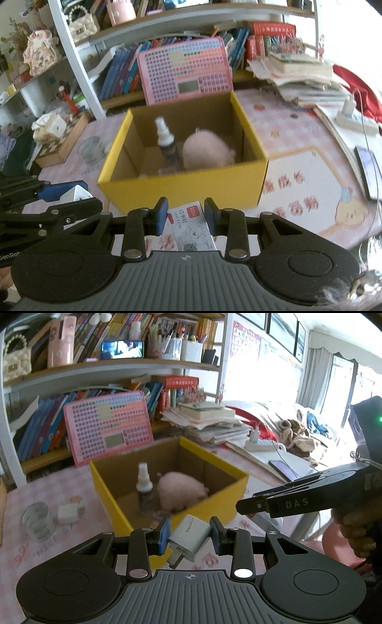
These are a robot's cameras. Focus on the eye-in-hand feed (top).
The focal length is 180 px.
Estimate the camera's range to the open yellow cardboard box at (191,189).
Looking through the camera, the open yellow cardboard box at (191,189) is about 9.5 in away.
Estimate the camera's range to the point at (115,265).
Looking through the camera, the point at (115,265) is about 1.9 in away.
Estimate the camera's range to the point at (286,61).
Looking through the camera, the point at (286,61) is about 17.5 in away.
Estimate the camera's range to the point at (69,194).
Looking through the camera, the point at (69,194) is about 5.7 in away.
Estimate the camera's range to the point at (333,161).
Looking through the camera, the point at (333,161) is about 12.2 in away.
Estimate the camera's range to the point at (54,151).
Looking through the camera, the point at (54,151) is about 19.2 in away.
